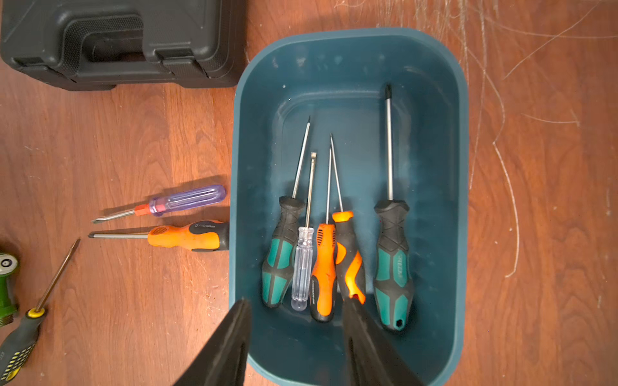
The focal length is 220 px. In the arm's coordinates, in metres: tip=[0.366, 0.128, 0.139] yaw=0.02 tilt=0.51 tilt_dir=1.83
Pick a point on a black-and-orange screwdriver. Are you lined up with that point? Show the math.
Black-and-orange screwdriver: at (348, 260)
Going straight down, the gripper lands at: (317, 252)
Offset right in the picture ≈ 0.028 m
Offset up in the picture ≈ -0.005 m
Picture right, in the arm's axes = (cos(yaw), sin(yaw)) = (cos(0.02), sin(0.02)) = (1.000, 0.020)
Picture up, in the arm's axes = (-sin(yaw), cos(yaw)) = (-0.020, 1.000)
Move = offset right · picture right + offset up · picture up = 0.028 · (1.000, 0.020) + (-0.005) · (-0.020, 1.000) = (0.028, -0.004) m
Goal = tip + move = (0.366, 0.128) + (0.028, -0.004) = (0.394, 0.124) m
Length of the move = √(0.028² + (-0.004)²) = 0.028 m
Lined up (within 0.02 m)? 0.028 ≥ 0.02, so no
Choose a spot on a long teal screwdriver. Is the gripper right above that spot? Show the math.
Long teal screwdriver: at (277, 266)
Going straight down, the gripper lands at: (317, 252)
Offset right in the picture ≈ -0.036 m
Offset up in the picture ≈ -0.010 m
Picture right, in the arm's axes = (cos(yaw), sin(yaw)) = (cos(0.02), sin(0.02)) = (1.000, 0.020)
Picture up, in the arm's axes = (-sin(yaw), cos(yaw)) = (-0.020, 1.000)
Move = offset right · picture right + offset up · picture up = -0.036 · (1.000, 0.020) + (-0.010) · (-0.020, 1.000) = (-0.036, -0.011) m
Goal = tip + move = (0.366, 0.128) + (-0.036, -0.011) = (0.330, 0.117) m
Length of the move = √((-0.036)² + (-0.011)²) = 0.038 m
Lined up (within 0.02 m)? 0.038 ≥ 0.02, so no
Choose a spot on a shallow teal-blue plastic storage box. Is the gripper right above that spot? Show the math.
Shallow teal-blue plastic storage box: at (323, 75)
Going straight down, the gripper lands at: (317, 252)
Offset right in the picture ≈ 0.005 m
Offset up in the picture ≈ 0.153 m
Picture right, in the arm's axes = (cos(yaw), sin(yaw)) = (cos(0.02), sin(0.02)) = (1.000, 0.020)
Picture up, in the arm's axes = (-sin(yaw), cos(yaw)) = (-0.020, 1.000)
Move = offset right · picture right + offset up · picture up = 0.005 · (1.000, 0.020) + 0.153 · (-0.020, 1.000) = (0.002, 0.153) m
Goal = tip + move = (0.366, 0.128) + (0.002, 0.153) = (0.368, 0.281) m
Length of the move = √(0.002² + 0.153²) = 0.153 m
Lined up (within 0.02 m)? 0.153 ≥ 0.02, so no
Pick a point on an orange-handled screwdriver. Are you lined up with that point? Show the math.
Orange-handled screwdriver: at (204, 236)
Going straight down, the gripper lands at: (317, 252)
Offset right in the picture ≈ -0.108 m
Offset up in the picture ≈ 0.013 m
Picture right, in the arm's axes = (cos(yaw), sin(yaw)) = (cos(0.02), sin(0.02)) = (1.000, 0.020)
Picture up, in the arm's axes = (-sin(yaw), cos(yaw)) = (-0.020, 1.000)
Move = offset right · picture right + offset up · picture up = -0.108 · (1.000, 0.020) + 0.013 · (-0.020, 1.000) = (-0.108, 0.011) m
Goal = tip + move = (0.366, 0.128) + (-0.108, 0.011) = (0.258, 0.139) m
Length of the move = √((-0.108)² + 0.011²) = 0.109 m
Lined up (within 0.02 m)? 0.109 ≥ 0.02, so no
